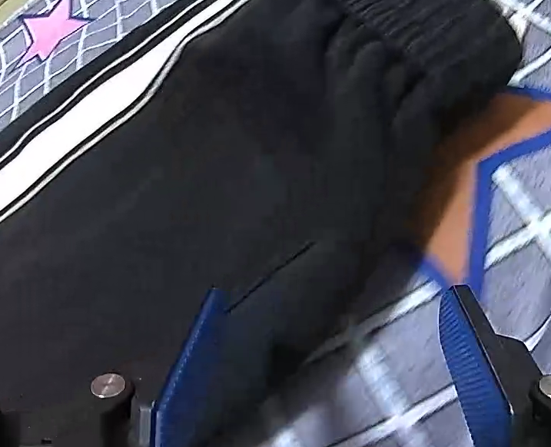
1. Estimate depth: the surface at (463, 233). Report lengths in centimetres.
It's about 18.1 cm away.
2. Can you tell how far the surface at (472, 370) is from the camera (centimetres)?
Around 8.9 cm.
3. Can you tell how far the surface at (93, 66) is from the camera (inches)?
I'd say 11.9 in.
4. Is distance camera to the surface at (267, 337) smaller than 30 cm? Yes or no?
yes
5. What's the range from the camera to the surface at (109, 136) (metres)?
About 0.273 m.
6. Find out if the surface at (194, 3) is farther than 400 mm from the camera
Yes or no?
no
